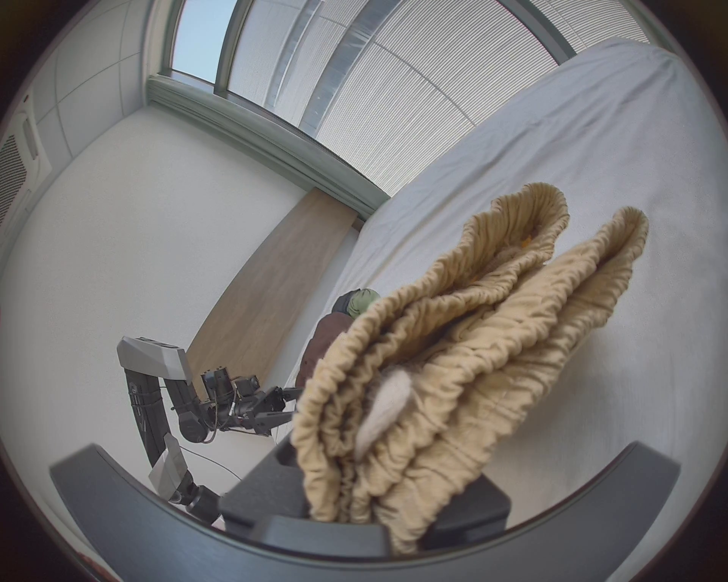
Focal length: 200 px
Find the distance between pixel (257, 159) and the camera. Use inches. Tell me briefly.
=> The distance between the lens and pixel (257, 159) is 47.9 inches.
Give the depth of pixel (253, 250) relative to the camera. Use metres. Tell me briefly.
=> Seen from the camera, pixel (253, 250) lies at a depth of 1.045 metres.
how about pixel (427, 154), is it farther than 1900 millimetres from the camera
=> no
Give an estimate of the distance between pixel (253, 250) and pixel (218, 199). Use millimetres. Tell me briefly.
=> A string stretched from pixel (253, 250) to pixel (218, 199) would measure 447 millimetres.
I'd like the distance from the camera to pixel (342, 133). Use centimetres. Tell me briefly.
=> Pixel (342, 133) appears at a camera distance of 105.5 centimetres.
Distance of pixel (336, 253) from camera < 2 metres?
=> yes
